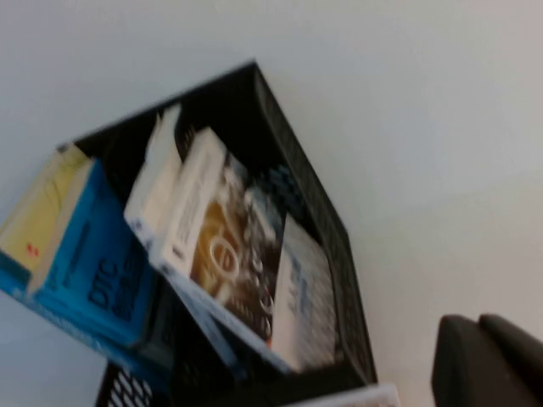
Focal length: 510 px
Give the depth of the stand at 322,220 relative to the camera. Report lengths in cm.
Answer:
~54 centimetres
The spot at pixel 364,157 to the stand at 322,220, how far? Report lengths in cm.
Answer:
~10 centimetres
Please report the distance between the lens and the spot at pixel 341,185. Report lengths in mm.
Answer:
~615 millimetres
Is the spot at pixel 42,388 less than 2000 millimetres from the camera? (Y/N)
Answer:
Y
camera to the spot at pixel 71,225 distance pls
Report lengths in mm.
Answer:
~473 millimetres
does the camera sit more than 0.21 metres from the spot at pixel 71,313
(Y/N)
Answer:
Y
